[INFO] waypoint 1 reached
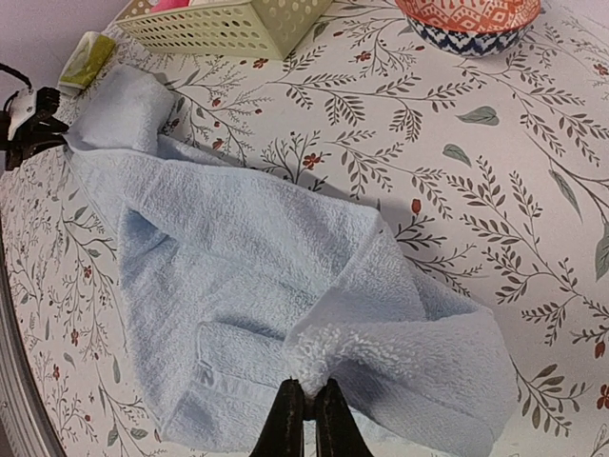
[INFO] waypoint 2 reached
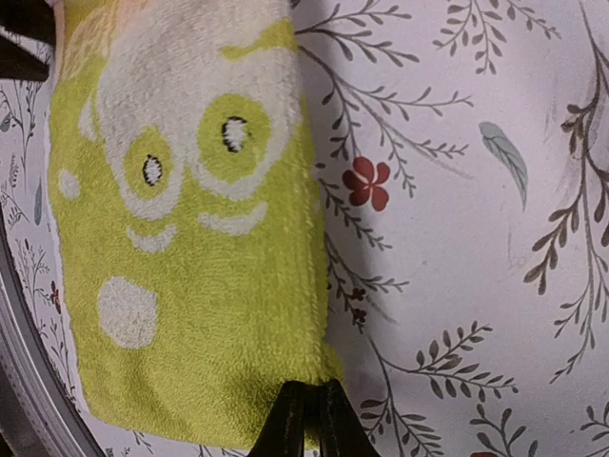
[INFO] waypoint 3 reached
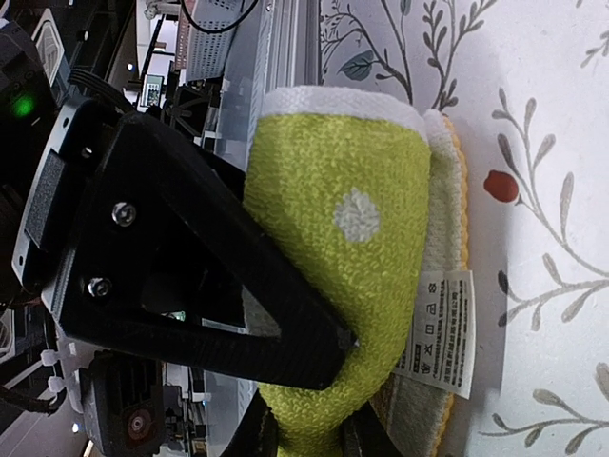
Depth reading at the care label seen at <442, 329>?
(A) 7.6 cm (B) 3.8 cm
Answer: A
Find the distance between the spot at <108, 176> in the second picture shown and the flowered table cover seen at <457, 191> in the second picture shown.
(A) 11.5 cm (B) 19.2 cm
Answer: A
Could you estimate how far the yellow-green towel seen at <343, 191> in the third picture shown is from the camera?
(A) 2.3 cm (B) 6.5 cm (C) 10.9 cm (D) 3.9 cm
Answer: B
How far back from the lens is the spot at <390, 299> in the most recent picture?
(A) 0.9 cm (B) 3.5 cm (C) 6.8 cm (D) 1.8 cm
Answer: C
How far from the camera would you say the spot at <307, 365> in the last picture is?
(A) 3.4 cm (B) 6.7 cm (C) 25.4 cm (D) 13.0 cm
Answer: B
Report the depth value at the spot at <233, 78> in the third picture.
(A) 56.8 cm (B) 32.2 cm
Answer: A
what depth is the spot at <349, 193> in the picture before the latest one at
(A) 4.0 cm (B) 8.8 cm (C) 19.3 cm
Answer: B
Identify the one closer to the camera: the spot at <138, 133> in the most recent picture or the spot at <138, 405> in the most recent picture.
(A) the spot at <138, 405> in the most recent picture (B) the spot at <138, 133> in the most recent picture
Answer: B
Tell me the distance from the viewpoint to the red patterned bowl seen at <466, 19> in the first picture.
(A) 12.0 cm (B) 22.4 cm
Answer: B
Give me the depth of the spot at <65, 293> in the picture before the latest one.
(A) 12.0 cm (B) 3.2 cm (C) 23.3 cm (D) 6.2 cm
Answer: A
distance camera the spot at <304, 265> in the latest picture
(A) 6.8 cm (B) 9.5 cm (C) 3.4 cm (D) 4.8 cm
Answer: A
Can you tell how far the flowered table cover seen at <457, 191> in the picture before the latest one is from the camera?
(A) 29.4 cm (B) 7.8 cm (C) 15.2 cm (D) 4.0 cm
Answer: B
